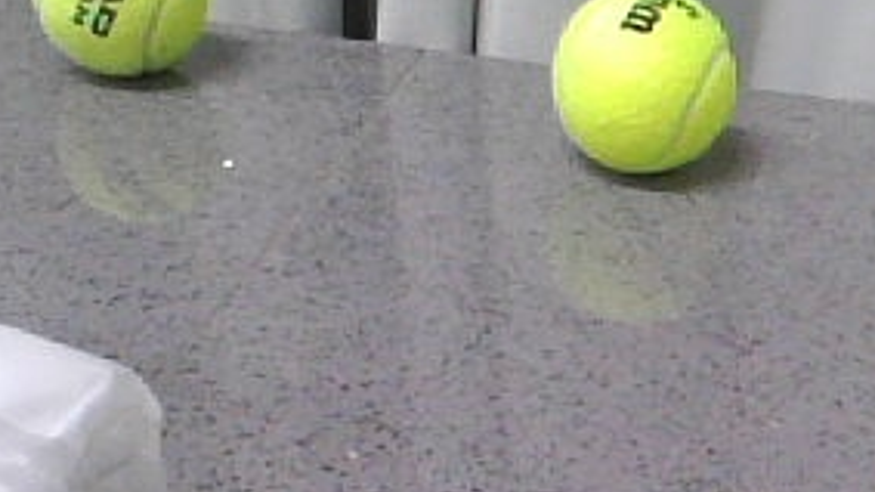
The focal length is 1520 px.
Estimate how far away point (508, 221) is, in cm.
53.8
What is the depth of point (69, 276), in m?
0.484
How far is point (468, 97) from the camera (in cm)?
62.8
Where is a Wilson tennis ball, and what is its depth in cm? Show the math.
Pixel: (644, 72)
Opposite edges: (554, 77), (737, 77)
Span in the image = 737 − 554 = 183 px
Physical span ≈ 6.6 cm
Depth = focal length × physical span ÷ span in the image = 1520 × 6.6 ÷ 183 = 54.8 cm
